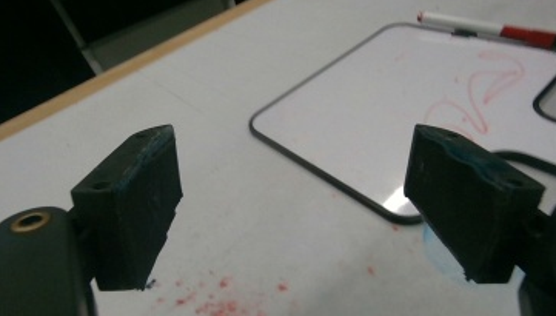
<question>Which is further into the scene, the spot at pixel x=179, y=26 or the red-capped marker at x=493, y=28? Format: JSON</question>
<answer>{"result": "spot at pixel x=179, y=26"}</answer>
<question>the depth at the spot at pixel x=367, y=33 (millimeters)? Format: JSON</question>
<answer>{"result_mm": 355}</answer>
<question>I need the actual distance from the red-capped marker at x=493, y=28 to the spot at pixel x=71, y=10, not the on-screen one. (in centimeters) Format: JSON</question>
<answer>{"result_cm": 158.1}</answer>
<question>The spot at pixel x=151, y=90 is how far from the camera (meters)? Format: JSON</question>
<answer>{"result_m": 0.361}</answer>
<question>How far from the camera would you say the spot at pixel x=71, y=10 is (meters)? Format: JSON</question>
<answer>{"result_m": 1.379}</answer>
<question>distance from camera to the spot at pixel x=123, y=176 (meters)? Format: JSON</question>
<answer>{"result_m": 0.077}</answer>
